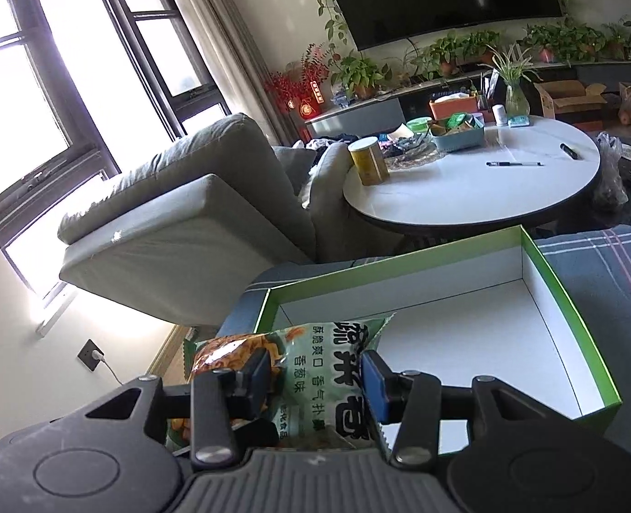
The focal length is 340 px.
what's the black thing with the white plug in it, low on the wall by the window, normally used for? it's a power outlet, used for plugging in electrical devices.
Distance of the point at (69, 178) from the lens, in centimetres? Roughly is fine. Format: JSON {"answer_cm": 107}
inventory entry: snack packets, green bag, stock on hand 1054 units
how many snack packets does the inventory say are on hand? 1054 units
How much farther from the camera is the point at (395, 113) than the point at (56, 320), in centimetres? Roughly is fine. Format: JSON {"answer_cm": 123}
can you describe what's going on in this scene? a black gripper is holding a green snack-style packet next to an open box with a white inside and a green rim. behind it there's a grey recliner by the window and a round white table with various items on it. potted plants line a shelf under a tv at the back.
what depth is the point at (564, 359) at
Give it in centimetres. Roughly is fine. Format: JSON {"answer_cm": 22}
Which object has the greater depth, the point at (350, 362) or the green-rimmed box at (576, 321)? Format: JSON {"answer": "green-rimmed box at (576, 321)"}
